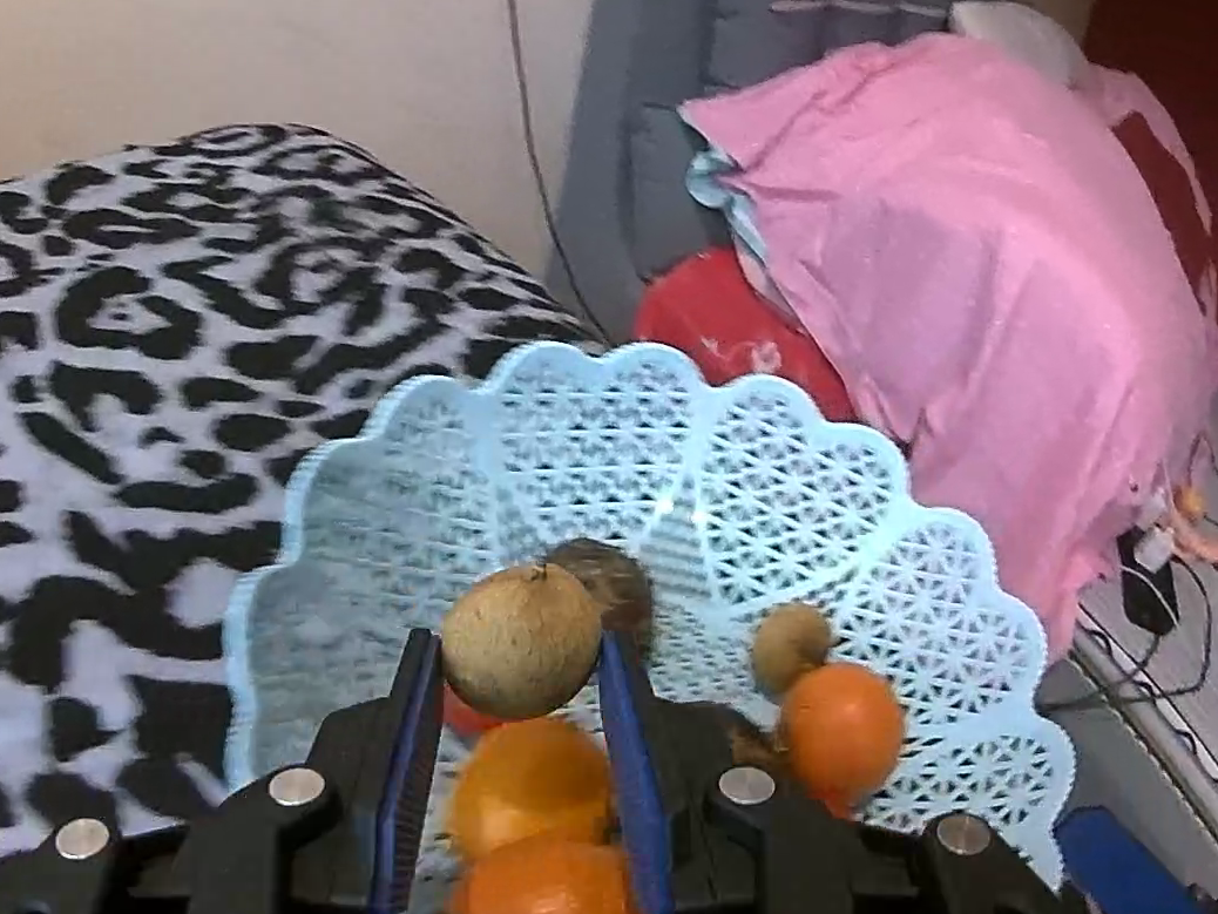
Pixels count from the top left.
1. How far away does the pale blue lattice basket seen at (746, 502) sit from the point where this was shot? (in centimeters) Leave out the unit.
23
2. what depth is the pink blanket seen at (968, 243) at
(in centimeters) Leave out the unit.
76
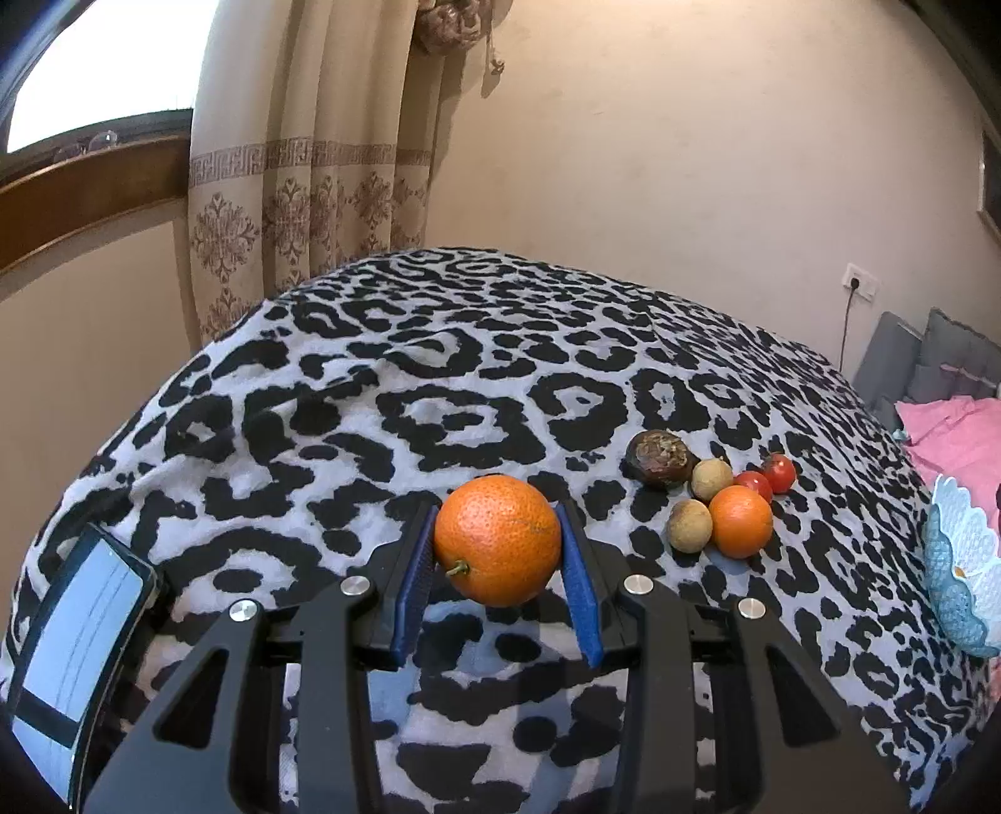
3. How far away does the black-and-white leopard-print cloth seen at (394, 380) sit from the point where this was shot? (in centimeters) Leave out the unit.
24
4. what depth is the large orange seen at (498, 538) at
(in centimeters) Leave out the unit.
9
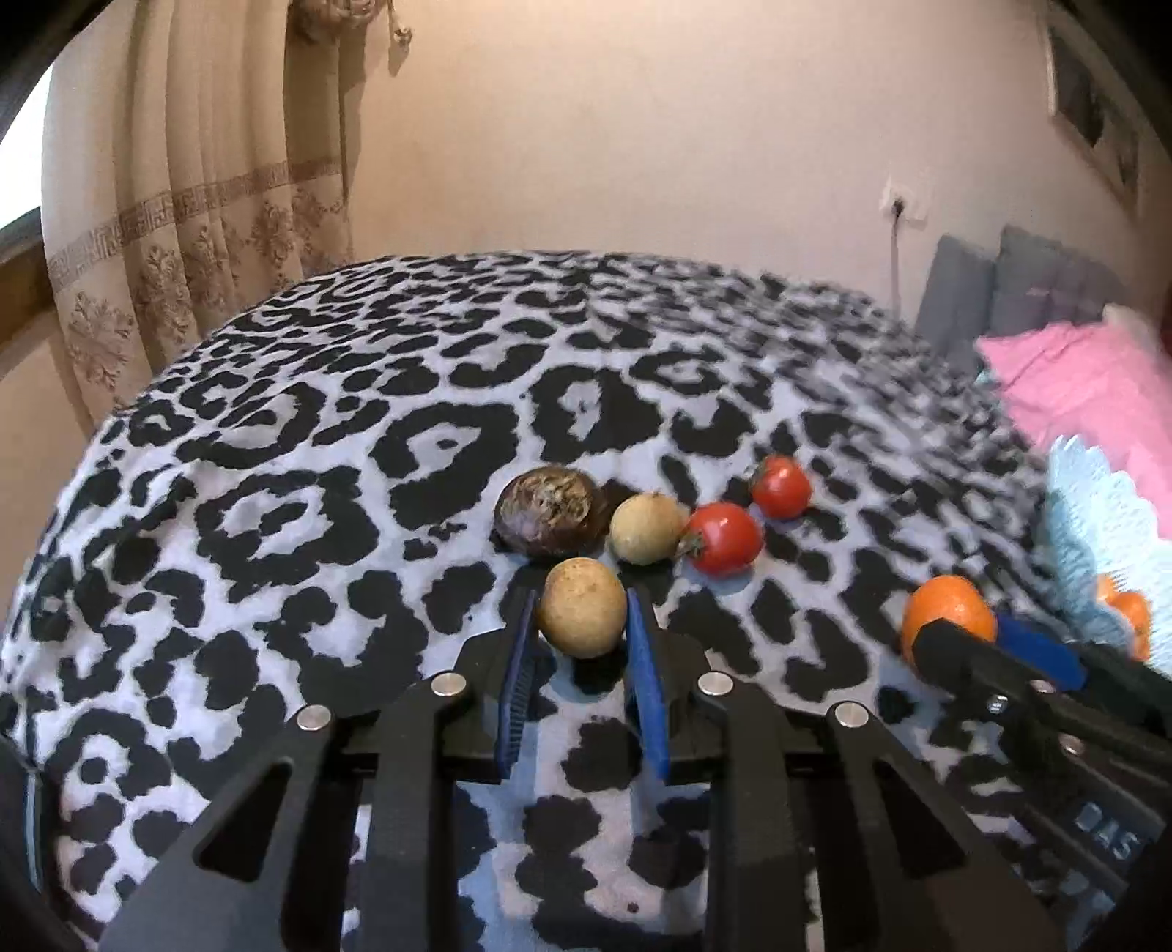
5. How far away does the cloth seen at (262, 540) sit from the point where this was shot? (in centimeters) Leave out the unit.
15
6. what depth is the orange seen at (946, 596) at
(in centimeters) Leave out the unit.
11
